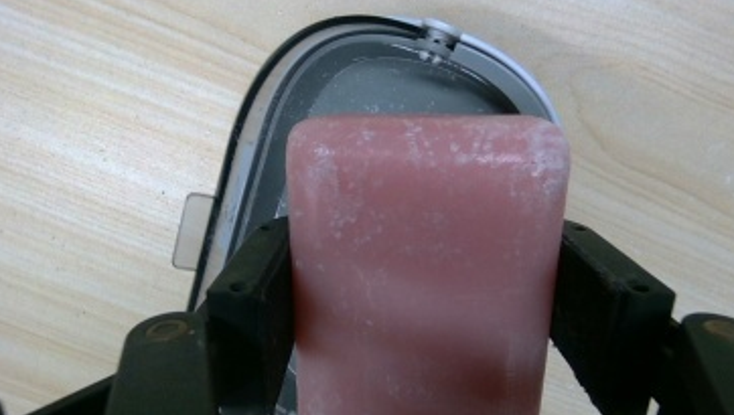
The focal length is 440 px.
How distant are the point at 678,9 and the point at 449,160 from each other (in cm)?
13.4

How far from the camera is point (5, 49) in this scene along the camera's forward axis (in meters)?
0.171

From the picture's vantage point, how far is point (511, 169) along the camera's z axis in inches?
2.66

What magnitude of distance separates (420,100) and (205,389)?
0.314 feet

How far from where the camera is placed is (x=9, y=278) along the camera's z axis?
194 millimetres

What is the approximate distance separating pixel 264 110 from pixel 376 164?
7.1 cm

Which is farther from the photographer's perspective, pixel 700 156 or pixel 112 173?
pixel 112 173

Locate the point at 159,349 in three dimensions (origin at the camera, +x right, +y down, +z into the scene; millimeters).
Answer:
(-29, 20, 62)

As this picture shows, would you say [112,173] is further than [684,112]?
Yes

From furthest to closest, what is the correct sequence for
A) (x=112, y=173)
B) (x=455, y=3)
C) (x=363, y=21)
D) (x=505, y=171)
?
(x=112, y=173) > (x=455, y=3) > (x=363, y=21) > (x=505, y=171)

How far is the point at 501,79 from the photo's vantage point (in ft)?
0.333

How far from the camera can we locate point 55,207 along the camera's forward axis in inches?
7.23

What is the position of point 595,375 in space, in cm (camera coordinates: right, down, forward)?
(3.8, 2.8, 7.2)

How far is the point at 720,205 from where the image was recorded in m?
0.158

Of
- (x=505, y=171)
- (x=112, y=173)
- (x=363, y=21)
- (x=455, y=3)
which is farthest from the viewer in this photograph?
(x=112, y=173)

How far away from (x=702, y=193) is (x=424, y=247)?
144mm

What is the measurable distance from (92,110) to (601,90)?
18.9 centimetres

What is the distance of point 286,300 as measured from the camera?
8.0 cm

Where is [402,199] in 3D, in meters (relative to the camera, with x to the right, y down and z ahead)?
(0.006, -0.001, 0.070)

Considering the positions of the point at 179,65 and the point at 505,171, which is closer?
the point at 505,171

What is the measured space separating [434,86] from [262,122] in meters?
0.051

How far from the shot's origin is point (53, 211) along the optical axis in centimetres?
18.4

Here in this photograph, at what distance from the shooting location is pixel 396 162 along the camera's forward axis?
69mm
